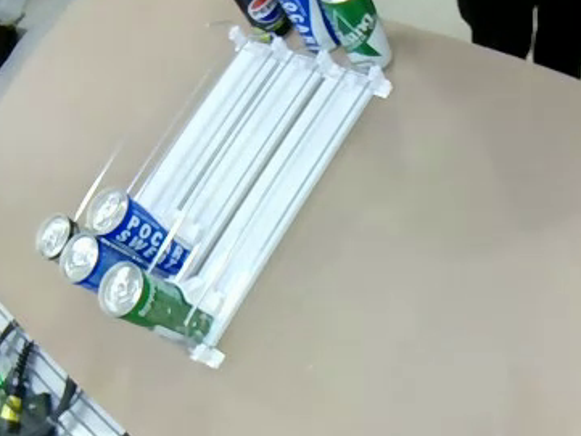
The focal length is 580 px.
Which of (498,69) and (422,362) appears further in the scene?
(498,69)

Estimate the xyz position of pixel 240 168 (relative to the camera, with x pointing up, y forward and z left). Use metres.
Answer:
(0.060, 0.701, 0.060)

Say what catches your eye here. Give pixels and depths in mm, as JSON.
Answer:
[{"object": "rack", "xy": [250, 135], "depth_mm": 716}]

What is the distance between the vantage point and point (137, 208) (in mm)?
586

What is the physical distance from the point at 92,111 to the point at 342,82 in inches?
16.29

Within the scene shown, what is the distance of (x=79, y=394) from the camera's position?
0.847 metres

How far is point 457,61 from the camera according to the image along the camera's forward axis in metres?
0.650

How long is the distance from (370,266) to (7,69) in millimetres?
2825

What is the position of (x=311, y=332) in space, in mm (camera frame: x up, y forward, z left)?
(-116, 590, -21)

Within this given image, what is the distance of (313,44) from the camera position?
28.40 inches

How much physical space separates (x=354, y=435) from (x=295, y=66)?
452 mm

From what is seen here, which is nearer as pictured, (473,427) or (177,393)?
(473,427)

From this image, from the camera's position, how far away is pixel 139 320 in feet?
1.769

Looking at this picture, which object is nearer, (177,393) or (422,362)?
(422,362)

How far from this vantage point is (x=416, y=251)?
58.0 cm

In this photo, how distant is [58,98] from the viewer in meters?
0.936

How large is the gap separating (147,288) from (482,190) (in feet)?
1.128

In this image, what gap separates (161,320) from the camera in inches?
21.88
